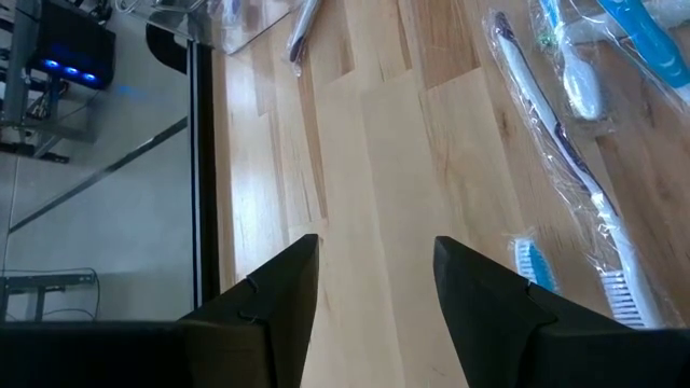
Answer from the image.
What translation of the gripper, in its own frame, lands the fingertips on the blue-bristled toothbrush at (x=654, y=44)?
1) 13 cm right, 7 cm down and 8 cm forward 2) 13 cm left, 7 cm down and 8 cm forward 3) 13 cm right, 7 cm up and 8 cm forward 4) 13 cm left, 7 cm up and 8 cm forward
3)
